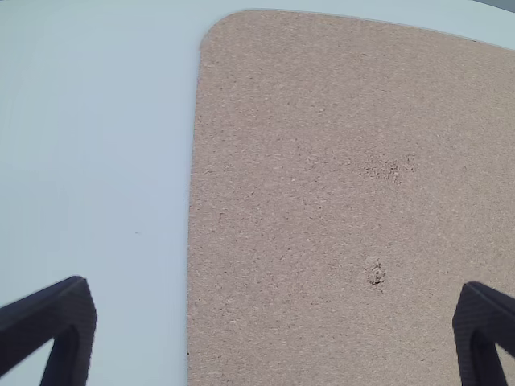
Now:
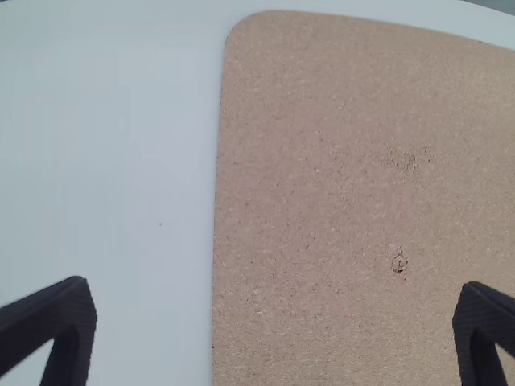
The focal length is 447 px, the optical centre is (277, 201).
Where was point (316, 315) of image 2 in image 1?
[289, 326]
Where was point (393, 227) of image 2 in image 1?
[371, 238]
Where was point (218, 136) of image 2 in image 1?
[194, 144]
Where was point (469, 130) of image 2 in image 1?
[456, 136]
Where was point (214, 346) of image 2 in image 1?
[189, 352]
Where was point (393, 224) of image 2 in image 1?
[370, 235]
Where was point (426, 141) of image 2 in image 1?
[409, 147]
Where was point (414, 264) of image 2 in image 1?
[392, 276]
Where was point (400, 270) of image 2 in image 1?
[377, 282]
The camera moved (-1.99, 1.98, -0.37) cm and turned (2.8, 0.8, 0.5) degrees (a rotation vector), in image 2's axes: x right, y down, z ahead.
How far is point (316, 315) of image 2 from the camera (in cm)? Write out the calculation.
Same point in image 1: (289, 326)
Lens distortion: small
Without the rotation = (289, 326) rotated by (-2.8, -0.8, -0.5) degrees = (284, 350)
Disparity in y = 350 - 315 = 35 px
Pixels from centre = 350 - 201 = 149 px
Depth = (focal length × move down - pixels from centre × move ahead) / disparity = (447 × 1.98 - 149 × (-0.37)) / 35 = (885.06 - (-55.13)) / 35 = 940.19 / 35 = 26.9 cm
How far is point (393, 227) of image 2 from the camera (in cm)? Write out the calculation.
Same point in image 1: (371, 238)
Lens distortion: small
Without the rotation = (371, 238) rotated by (-2.8, -0.8, -0.5) degrees = (365, 259)
Disparity in y = 259 - 227 = 32 px
Pixels from centre = 259 - 201 = 58 px
Depth = (focal length × move down - pixels from centre × move ahead) / disparity = (447 × 1.98 - 58 × (-0.37)) / 32 = (885.06 - (-21.46)) / 32 = 906.52 / 32 = 28.3 cm
